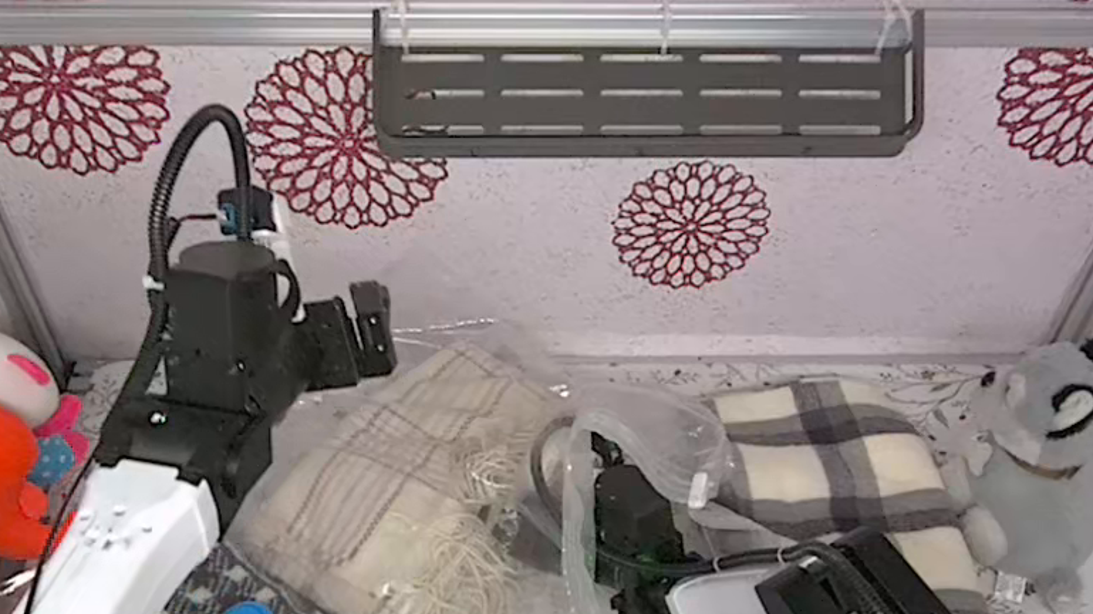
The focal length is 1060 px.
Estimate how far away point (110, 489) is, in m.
0.561
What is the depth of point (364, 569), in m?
1.001
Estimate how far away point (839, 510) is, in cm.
106.8
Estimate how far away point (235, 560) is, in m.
0.995
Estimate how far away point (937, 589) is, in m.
1.006
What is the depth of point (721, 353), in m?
1.275
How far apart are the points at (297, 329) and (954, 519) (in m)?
0.685
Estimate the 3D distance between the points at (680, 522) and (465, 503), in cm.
22.6
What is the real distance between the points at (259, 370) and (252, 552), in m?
0.408
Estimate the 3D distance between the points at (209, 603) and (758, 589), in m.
0.514
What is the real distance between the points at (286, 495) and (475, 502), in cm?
19.3
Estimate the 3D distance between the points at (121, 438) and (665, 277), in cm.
75.8
